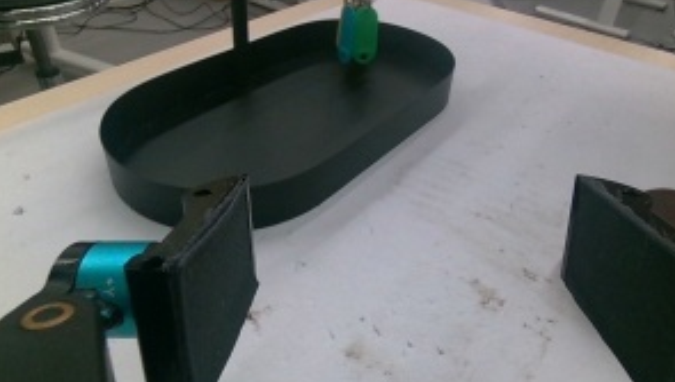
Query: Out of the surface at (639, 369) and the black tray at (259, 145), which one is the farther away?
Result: The black tray at (259, 145).
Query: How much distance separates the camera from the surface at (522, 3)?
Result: ~277.3cm.
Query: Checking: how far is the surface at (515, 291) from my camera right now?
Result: ~24.9cm.
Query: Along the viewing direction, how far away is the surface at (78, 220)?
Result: ~28.3cm.
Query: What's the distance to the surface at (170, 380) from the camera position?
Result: ~7.6cm.
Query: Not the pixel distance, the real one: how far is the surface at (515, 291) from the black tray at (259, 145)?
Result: ~19.5cm.
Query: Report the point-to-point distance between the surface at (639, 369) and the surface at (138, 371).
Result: ~19.1cm.
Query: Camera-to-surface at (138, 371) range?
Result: ~20.9cm.
